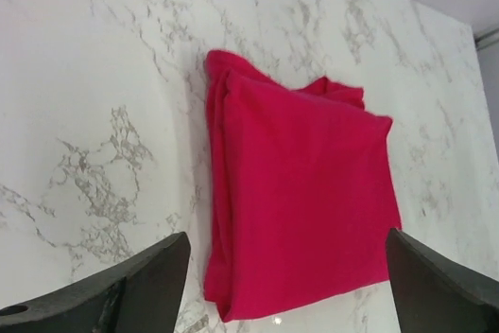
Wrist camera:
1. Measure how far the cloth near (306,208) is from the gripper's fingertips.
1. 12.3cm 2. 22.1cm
2. 22.1cm
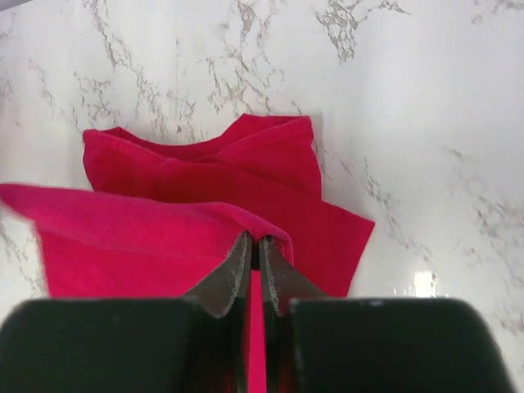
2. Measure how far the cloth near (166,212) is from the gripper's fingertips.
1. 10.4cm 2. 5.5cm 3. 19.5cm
2. 5.5cm
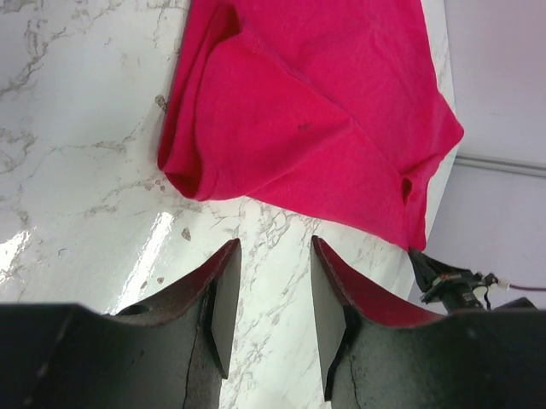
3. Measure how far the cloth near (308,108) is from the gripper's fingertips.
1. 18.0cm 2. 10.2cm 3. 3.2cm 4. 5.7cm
1. 18.0cm
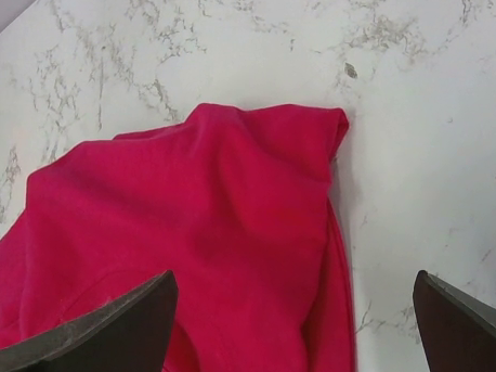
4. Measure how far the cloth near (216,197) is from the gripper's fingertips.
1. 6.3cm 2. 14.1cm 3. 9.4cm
3. 9.4cm
